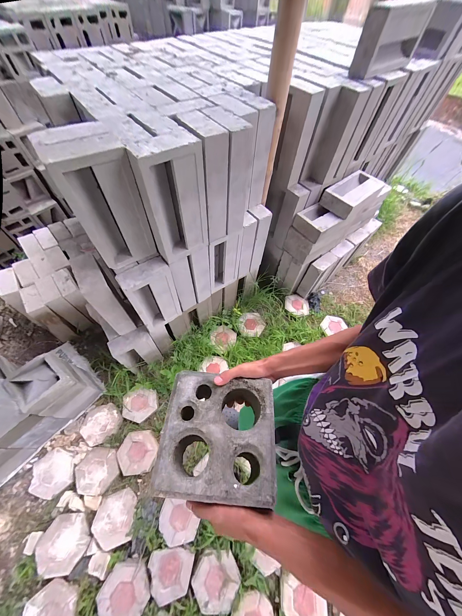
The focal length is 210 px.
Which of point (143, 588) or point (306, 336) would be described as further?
point (306, 336)

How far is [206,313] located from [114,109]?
998 millimetres

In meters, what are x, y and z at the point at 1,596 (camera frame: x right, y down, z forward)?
(-0.941, 1.183, 0.875)

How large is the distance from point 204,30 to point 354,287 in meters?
2.008

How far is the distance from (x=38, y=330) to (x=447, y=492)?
1.979 m

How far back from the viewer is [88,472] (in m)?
1.083

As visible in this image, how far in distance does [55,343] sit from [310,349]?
5.627 ft

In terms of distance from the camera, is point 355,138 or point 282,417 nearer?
point 282,417

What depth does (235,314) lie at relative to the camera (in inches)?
60.54

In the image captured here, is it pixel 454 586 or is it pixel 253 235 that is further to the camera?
pixel 253 235

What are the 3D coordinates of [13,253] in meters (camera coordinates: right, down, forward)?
(-1.568, -0.397, 1.539)

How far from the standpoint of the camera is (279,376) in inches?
18.10

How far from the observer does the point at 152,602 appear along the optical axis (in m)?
0.900

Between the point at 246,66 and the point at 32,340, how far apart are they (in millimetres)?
1979

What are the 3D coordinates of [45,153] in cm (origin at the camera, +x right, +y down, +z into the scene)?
(-44.4, -37.1, 51.1)

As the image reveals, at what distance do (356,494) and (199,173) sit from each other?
31.61 inches

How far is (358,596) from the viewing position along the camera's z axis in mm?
254

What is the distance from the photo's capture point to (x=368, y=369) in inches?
9.97

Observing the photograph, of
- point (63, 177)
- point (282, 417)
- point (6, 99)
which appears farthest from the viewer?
point (6, 99)

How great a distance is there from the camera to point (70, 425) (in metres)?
1.215

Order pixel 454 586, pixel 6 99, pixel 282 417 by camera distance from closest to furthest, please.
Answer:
pixel 454 586
pixel 282 417
pixel 6 99

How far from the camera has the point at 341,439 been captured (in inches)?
11.15

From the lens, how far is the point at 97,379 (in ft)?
4.454
